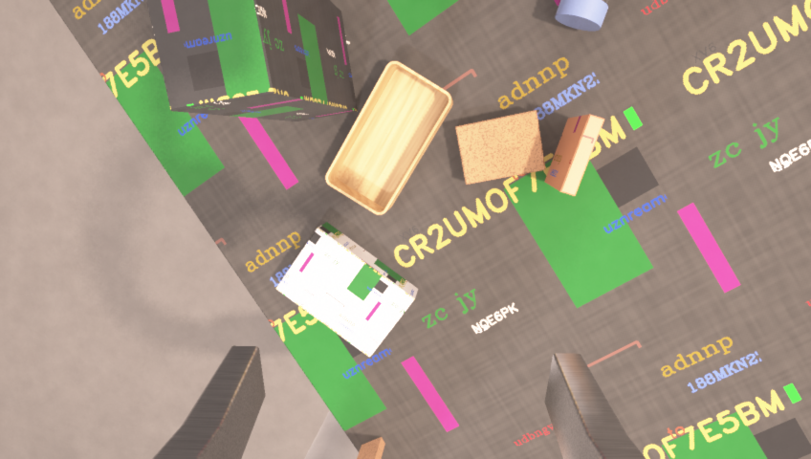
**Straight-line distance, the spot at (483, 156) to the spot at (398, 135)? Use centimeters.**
Around 6.9 cm

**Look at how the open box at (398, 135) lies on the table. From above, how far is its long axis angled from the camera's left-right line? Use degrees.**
Around 59°

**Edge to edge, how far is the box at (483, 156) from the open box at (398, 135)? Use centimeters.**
Around 1.1 cm

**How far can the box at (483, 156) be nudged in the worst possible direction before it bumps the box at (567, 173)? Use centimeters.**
Around 0.6 cm

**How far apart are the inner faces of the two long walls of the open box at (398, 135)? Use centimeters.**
Around 4.8 cm

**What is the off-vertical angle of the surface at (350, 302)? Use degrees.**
Around 90°

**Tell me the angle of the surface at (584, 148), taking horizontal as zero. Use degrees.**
Around 0°

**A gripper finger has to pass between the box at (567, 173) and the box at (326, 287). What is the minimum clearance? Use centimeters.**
Around 12.8 cm

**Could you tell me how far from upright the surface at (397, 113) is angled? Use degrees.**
Around 90°

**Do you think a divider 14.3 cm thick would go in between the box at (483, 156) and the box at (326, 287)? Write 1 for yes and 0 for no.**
0

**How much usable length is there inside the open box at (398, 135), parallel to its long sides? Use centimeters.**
Around 9.7 cm

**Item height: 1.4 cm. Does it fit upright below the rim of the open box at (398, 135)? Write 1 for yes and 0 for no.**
1

